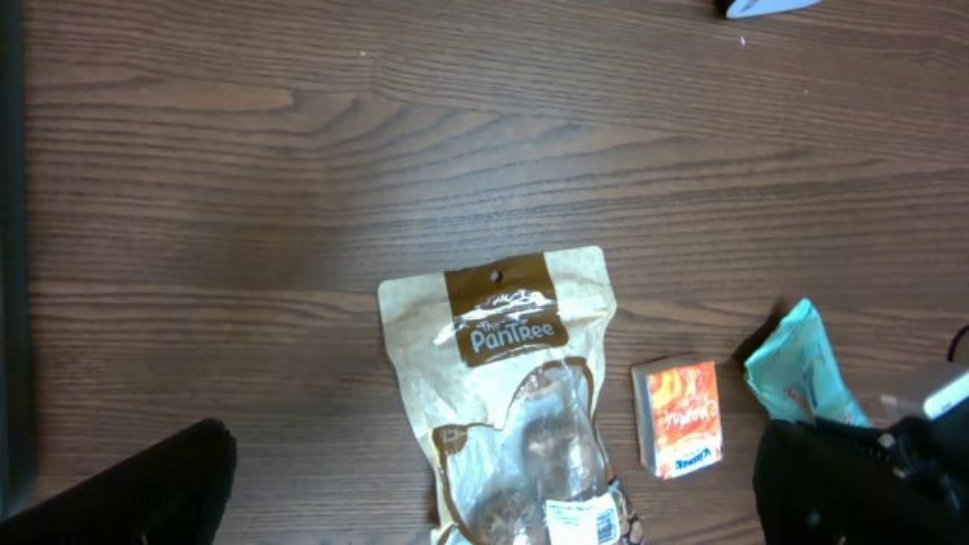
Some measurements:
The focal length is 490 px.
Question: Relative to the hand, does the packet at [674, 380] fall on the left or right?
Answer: right

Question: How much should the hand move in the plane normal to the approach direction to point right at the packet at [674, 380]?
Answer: right: 12.7 centimetres, down: 13.9 centimetres

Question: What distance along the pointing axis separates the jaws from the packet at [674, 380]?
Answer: 19.6 centimetres

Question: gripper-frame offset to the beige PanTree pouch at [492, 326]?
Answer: right: 0.4 centimetres, down: 9.2 centimetres, forward: 19.1 centimetres

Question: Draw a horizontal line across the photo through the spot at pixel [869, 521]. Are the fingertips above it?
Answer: yes

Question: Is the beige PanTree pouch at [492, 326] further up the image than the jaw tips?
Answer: yes

